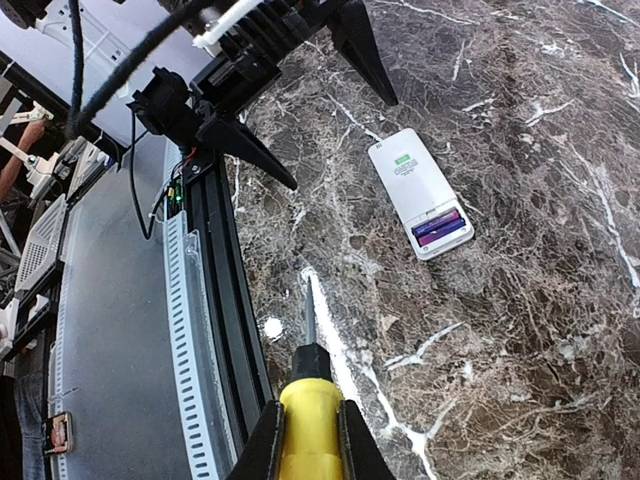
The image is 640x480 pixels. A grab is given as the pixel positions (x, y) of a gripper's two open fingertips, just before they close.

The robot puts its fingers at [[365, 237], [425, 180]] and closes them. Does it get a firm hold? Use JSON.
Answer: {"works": false, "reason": "finger_hits_object"}

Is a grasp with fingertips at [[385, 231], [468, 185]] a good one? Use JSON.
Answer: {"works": true}

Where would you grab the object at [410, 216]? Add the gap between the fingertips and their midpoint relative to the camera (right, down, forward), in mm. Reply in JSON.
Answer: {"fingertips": [[383, 208], [452, 174]], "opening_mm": 75, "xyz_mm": [102, -47, 312]}

